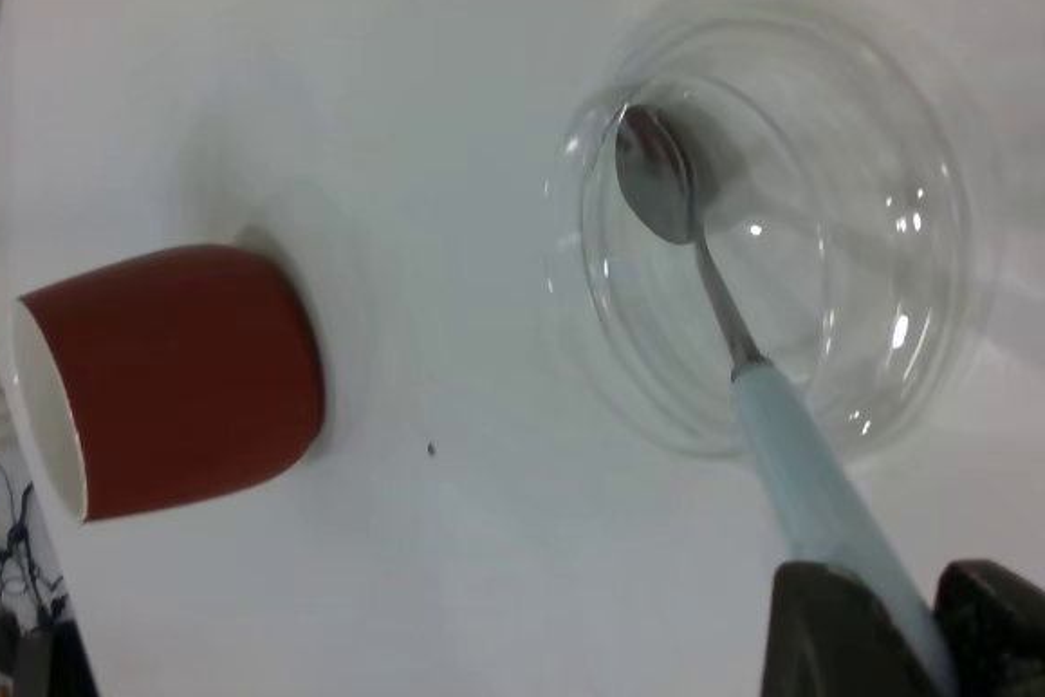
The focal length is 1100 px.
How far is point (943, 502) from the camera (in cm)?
19.5
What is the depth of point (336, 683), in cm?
45.2
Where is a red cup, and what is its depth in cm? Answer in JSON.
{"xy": [181, 372], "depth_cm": 35.4}
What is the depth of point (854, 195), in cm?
19.4
